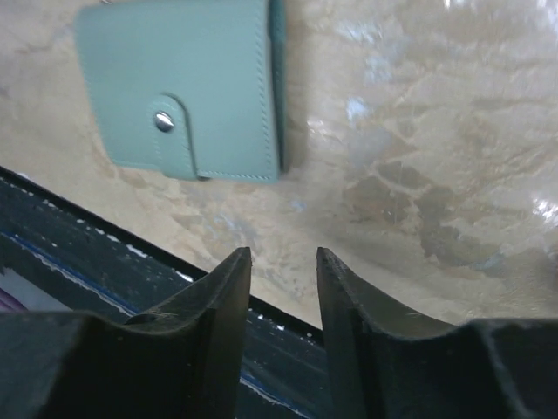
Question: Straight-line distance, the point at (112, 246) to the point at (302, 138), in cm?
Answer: around 17.7 centimetres

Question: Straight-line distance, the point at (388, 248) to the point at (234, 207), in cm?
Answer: around 8.3 centimetres

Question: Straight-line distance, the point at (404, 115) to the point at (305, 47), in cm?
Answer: around 4.7 centimetres

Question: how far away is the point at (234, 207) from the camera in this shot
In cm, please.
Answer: around 18.7 centimetres

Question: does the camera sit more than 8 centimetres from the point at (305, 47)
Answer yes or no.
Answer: yes

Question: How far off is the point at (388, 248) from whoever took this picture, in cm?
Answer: around 15.6 centimetres

